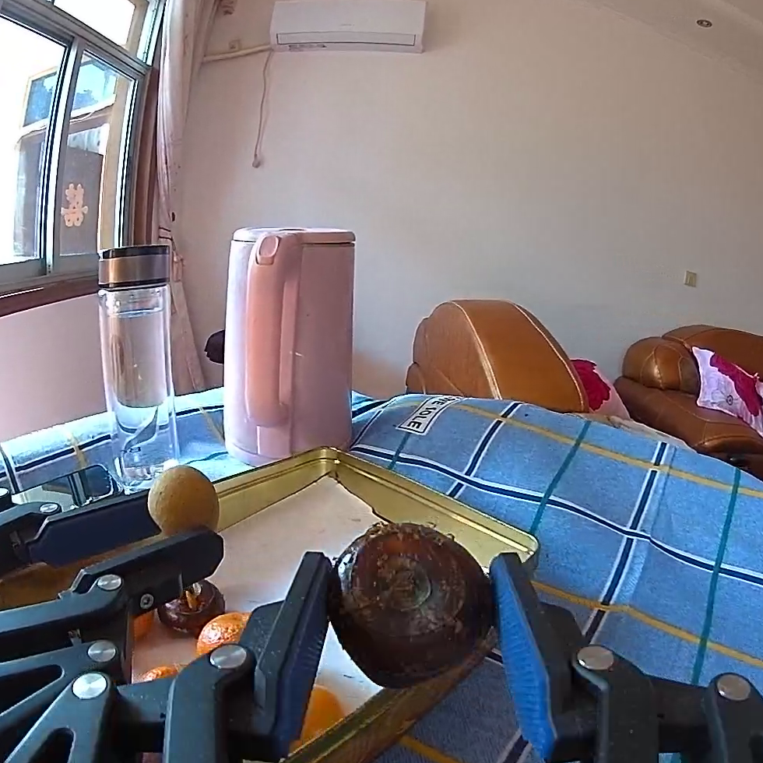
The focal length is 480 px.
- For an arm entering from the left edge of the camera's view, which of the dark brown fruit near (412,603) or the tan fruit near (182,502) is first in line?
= the tan fruit
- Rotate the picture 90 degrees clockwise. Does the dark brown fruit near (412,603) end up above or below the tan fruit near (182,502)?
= below
